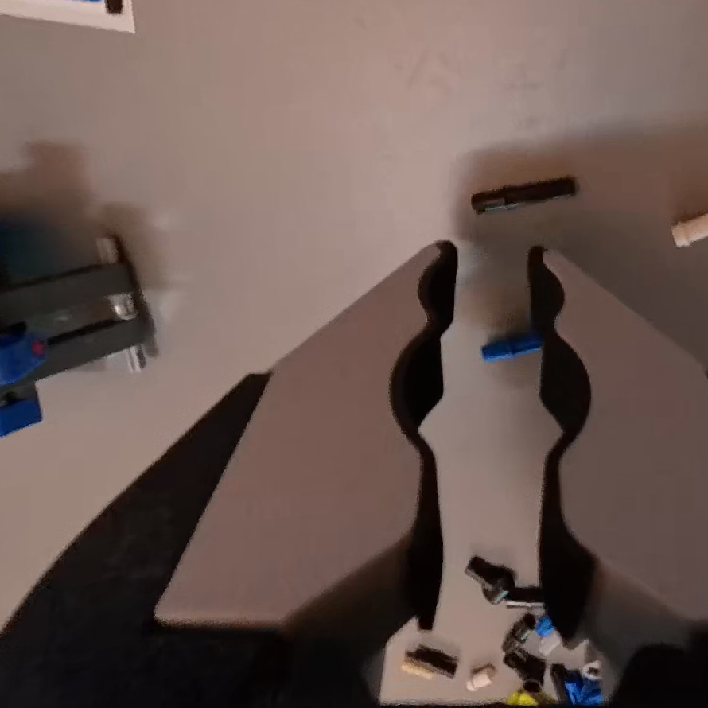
Q: what's the real distance the point at column 162, row 72 to the point at column 425, row 177
[centimetres] Answer in a sentence.
A: The Euclidean distance from the point at column 162, row 72 to the point at column 425, row 177 measures 6.9 cm.
Q: what's the real distance the point at column 385, row 180 to the point at column 523, row 157
[centimetres] Answer in a sentence.
A: The Euclidean distance from the point at column 385, row 180 to the point at column 523, row 157 measures 3.5 cm.
Q: what's the real distance the point at column 72, row 598 to the point at column 495, row 184
[centimetres] Answer in a sentence.
A: The Euclidean distance from the point at column 72, row 598 to the point at column 495, row 184 measures 11.6 cm.
Q: The point at column 162, row 72 or the point at column 72, row 598: which one is nearer the camera? Answer in a sentence.
A: Of the two, the point at column 162, row 72 and the point at column 72, row 598, the one nearest the camera is the point at column 72, row 598.
Q: camera to the point at column 425, row 177 distance pls
[centimetres] Answer in a sentence.
A: The distance between the lens and the point at column 425, row 177 is 15.3 cm.
Q: Depth of the point at column 495, row 184 from the viewer? [centimetres] Answer in a sentence.
A: The point at column 495, row 184 appears at a camera distance of 14.7 cm.
Q: Tell which is farther away: the point at column 243, row 492 or the point at column 523, row 157. Answer in a sentence.
A: Checking the point at column 243, row 492 against the point at column 523, row 157, the farther from the camera turns out to be the point at column 523, row 157.
